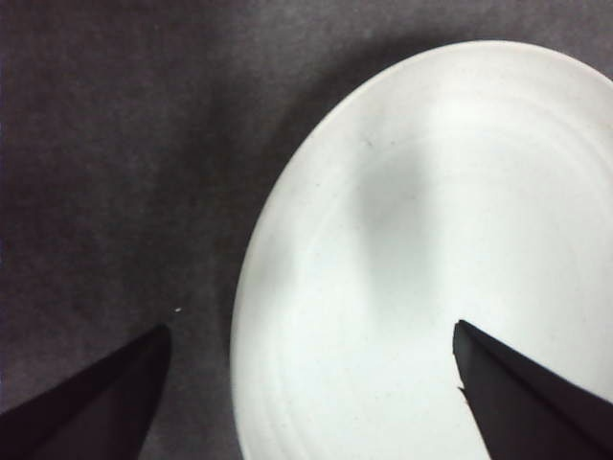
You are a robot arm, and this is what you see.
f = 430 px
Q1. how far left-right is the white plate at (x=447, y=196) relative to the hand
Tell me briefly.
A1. Looks like 5.3 cm right.

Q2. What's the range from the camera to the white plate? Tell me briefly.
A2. That's 17.4 cm.

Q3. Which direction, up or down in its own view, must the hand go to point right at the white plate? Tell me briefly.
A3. The gripper should go up.

